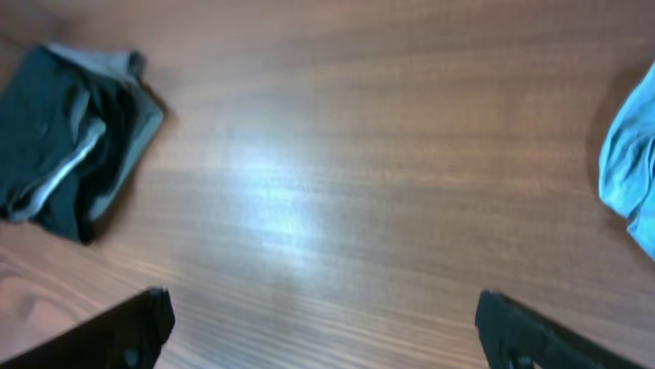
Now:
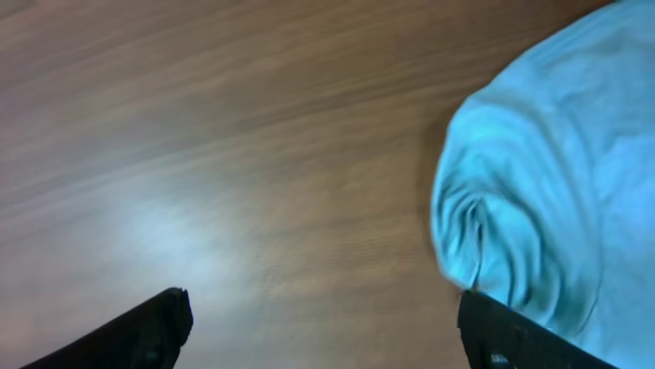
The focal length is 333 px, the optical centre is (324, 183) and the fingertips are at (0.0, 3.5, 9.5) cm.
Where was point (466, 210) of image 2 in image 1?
[645, 144]
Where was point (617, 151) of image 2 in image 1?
out of view
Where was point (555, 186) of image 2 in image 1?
out of view
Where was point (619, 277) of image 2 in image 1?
out of view
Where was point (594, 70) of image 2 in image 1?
out of view
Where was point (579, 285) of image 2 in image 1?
out of view
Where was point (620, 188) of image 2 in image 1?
out of view
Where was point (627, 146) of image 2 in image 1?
out of view
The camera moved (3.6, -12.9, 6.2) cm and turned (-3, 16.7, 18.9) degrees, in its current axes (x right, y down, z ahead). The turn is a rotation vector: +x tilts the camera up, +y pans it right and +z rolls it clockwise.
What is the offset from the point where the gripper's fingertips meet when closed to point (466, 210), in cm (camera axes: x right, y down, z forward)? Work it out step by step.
Match in image 1: (645, 144)
Lens distortion: small
With the camera's turn undone = (645, 144) rotated by (3, -16.7, -18.9) degrees = (474, 65)
Disparity in y = 65 - 210 = -145 px
Pixels from centre = 65 - 183 = -118 px
Depth = (focal length * move down - pixels from centre * move ahead) / disparity = (333 * (-12.9) - (-118) * 6.2) / (-145) = (-4295.7 - (-731.6)) / (-145) = -3564.1 / (-145) = 24.6 cm
Right of the camera = (x - centre x) * depth / focal length = (466 - 324) * 24.6 / 333 = 10.5 cm
Down from the camera = (y - centre y) * depth / focal length = (210 - 183) * 24.6 / 333 = 2.0 cm
From the fingertips = (right, down, depth) - fingertips = (10.5, 2.0, 24.6) - (0.0, 3.5, 9.5) = (10.5, -1.5, 15.1) cm
Between the fingers? no
